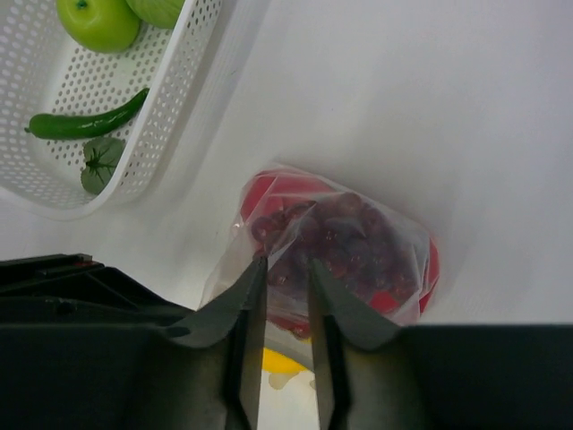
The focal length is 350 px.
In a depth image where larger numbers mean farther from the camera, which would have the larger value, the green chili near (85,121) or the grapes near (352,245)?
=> the green chili
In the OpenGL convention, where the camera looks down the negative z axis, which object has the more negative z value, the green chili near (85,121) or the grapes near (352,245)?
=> the green chili
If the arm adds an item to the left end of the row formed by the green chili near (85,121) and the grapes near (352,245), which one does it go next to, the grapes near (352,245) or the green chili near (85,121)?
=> the green chili
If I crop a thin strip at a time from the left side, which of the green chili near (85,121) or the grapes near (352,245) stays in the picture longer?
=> the grapes
